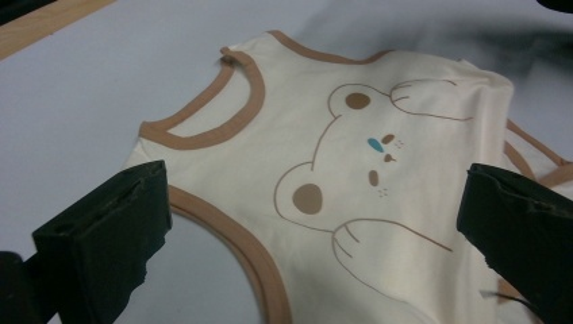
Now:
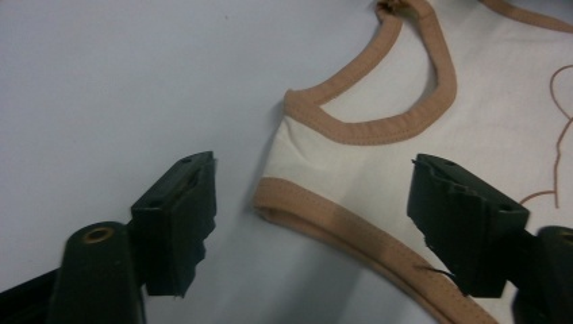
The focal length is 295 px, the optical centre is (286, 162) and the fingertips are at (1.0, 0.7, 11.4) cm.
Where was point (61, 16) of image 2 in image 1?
out of view
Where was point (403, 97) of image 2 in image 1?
[226, 117]
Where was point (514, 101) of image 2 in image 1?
[301, 111]
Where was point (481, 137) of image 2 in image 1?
[273, 135]
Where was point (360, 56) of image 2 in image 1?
[200, 95]
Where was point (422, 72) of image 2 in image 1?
[244, 99]
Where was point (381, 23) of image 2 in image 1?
[221, 71]
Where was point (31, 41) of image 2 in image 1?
out of view
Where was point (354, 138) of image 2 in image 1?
[186, 145]
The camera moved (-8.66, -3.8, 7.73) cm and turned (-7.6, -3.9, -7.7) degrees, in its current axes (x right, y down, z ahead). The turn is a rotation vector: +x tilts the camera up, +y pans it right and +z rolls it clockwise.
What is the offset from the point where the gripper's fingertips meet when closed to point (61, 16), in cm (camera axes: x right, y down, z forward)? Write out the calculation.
Same point in image 1: out of view, so can't triangulate
Depth ≈ 16.8 cm
Right of the camera ≈ -13.0 cm
Down from the camera ≈ -8.4 cm
Offset = (right, down, depth) - fingertips = (-13.0, -8.4, 16.8) - (1.0, 0.7, 11.4) = (-14.0, -9.1, 5.4) cm
If I closed now, would that point be between the fingertips? no
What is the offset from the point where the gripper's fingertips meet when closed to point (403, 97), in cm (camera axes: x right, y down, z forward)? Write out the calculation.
Same point in image 1: (226, 117)
Lens distortion: small
Corrected for the turn = (226, 117) rotated by (7.6, 3.9, 7.7) degrees = (254, 70)
Shift in x = 254 - 403 = -149 px
Pixels from centre = 254 - 286 = -32 px
Depth = (focal length × move right - pixels from centre × move ahead) / shift = (295 × (-8.66) - (-32) × 7.73) / (-149) = (-2554.7 - (-247.36)) / (-149) = -2307.34 / (-149) = 15.5 cm
Right of the camera = (x - centre x) × depth / focal length = (403 - 286) × 15.5 / 295 = 6.1 cm
Down from the camera = (y - centre y) × depth / focal length = (97 - 162) × 15.5 / 295 = -3.4 cm
Offset = (right, down, depth) - fingertips = (6.1, -3.4, 15.5) - (1.0, 0.7, 11.4) = (5.1, -4.1, 4.1) cm
If I closed now, would that point be between the fingertips? no
